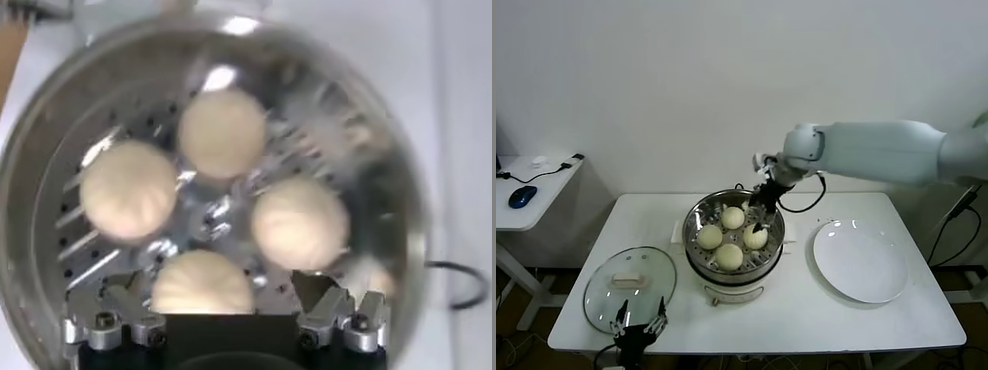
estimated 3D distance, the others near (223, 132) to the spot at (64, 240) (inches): 6.1
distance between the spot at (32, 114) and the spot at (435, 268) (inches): 19.3
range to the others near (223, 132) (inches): 12.1
